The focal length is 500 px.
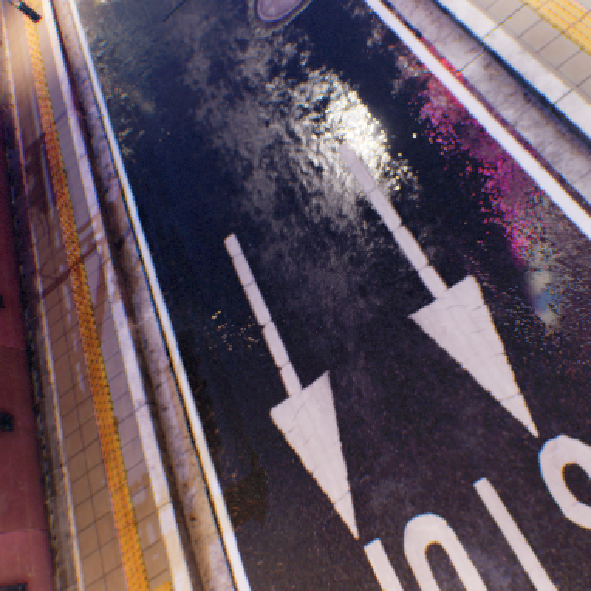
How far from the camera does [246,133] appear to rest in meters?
7.96

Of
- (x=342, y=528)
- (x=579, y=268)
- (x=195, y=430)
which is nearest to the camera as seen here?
(x=579, y=268)

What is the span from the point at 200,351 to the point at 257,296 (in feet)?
3.77

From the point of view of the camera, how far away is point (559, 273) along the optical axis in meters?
4.78

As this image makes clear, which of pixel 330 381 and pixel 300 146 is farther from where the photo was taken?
pixel 300 146

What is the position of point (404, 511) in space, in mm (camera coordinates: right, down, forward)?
(1107, 2163, 4887)

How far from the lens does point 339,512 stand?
5241 mm

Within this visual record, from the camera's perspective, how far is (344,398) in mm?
5626

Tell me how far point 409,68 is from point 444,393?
14.4ft

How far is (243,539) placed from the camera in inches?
227

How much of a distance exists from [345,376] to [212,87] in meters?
5.91

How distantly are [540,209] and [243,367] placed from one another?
13.2 ft

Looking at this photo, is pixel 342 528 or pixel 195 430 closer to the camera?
pixel 342 528

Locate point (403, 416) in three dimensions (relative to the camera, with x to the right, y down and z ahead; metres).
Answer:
(1.16, 1.29, 5.19)

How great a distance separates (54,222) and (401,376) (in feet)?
24.8

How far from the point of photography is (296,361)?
6.13 meters

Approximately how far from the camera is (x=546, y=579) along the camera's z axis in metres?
4.08

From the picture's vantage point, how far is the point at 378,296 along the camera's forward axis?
580cm

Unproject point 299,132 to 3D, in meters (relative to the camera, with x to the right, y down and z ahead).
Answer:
(0.08, -2.42, 7.35)

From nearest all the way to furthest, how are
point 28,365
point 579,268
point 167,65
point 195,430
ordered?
point 579,268 → point 195,430 → point 28,365 → point 167,65

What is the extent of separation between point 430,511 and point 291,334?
2.61 m

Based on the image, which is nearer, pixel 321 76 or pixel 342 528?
pixel 342 528

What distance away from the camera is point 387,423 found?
5261 mm
